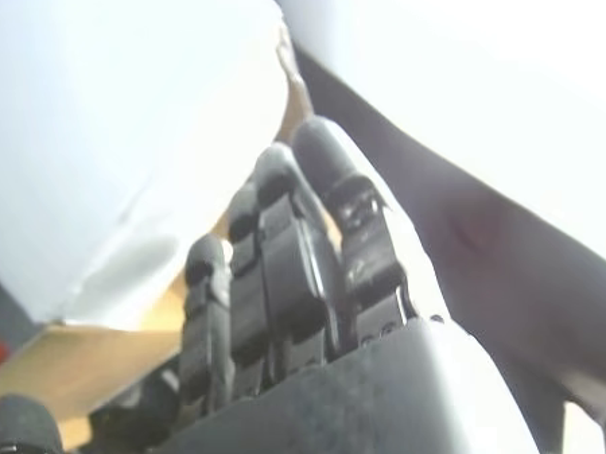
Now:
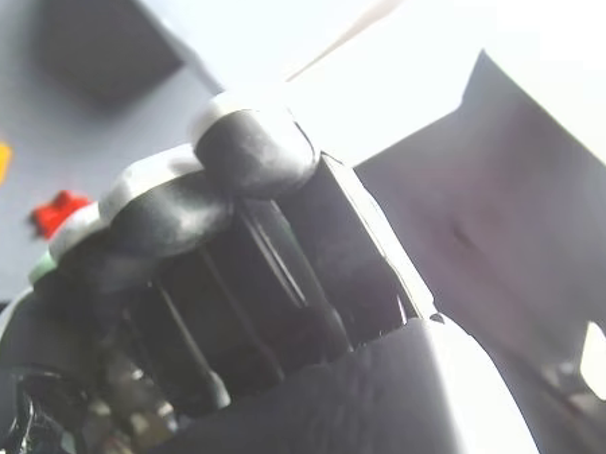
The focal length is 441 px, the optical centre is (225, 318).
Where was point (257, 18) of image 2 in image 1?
[40, 215]
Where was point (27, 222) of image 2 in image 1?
out of view
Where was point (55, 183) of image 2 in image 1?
out of view
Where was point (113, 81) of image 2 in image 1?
out of view
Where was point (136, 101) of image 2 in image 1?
hidden
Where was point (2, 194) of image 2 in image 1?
out of view
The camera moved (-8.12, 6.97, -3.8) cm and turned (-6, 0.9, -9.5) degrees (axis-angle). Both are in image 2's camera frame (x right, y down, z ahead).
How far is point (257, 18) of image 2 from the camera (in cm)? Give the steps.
Match in image 1: (40, 215)
Lens distortion: small
Without the rotation = (40, 215) rotated by (6, -0.9, 9.5) degrees = (50, 133)
Shift in x = 50 - 257 = -207 px
Pixels from centre = 50 - 225 = -175 px
Depth = (focal length * move right - pixels from centre * move ahead) / shift = (441 * (-8.12) - (-175) * (-3.8)) / (-207) = (-3580.92 - 665) / (-207) = -4245.92 / (-207) = 20.5 cm
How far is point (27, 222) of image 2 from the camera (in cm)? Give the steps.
Match in image 1: out of view, so can't triangulate
Depth by eye: about 45.4 cm
